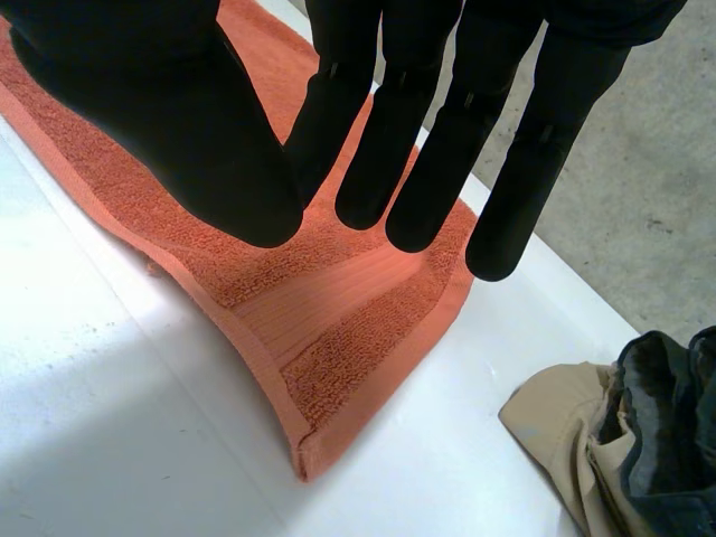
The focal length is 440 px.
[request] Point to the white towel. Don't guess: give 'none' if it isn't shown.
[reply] none
[request] Locate the towel and estimate the distance from the camera (cm). Don't guess: give 'none' if it isn't shown.
[reply] (347, 324), 22.1 cm
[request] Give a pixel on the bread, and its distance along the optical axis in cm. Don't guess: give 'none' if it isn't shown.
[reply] none
[request] How far is point (452, 468) to point (69, 242)? Answer in cm.
[reply] About 18.9 cm apart.
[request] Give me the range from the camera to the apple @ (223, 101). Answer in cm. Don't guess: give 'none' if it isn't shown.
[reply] none
